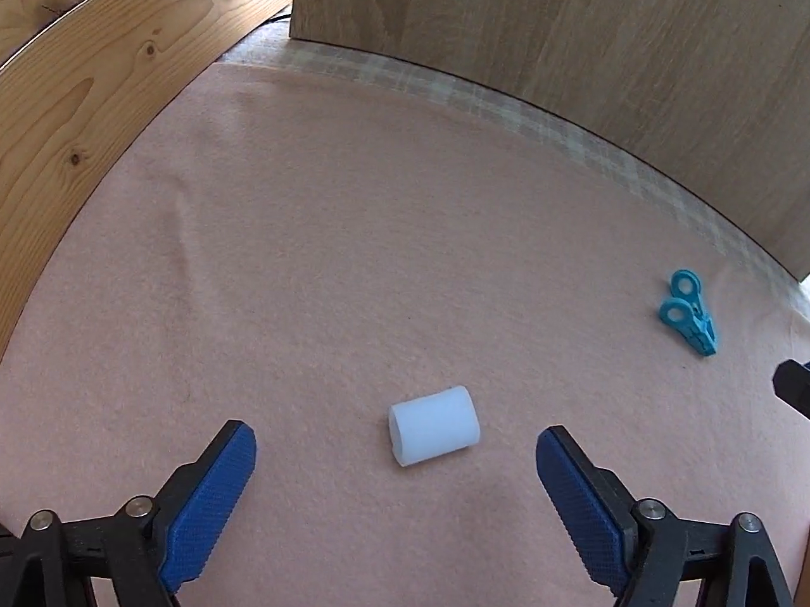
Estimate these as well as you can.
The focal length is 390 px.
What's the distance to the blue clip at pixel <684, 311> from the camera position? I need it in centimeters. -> 16.6 centimeters
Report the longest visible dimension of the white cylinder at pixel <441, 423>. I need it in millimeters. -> 31 millimeters
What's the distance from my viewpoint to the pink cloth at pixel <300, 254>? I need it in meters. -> 0.156 meters
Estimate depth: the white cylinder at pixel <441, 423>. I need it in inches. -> 5.0 inches
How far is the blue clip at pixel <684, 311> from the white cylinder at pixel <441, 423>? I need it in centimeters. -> 14.8 centimeters
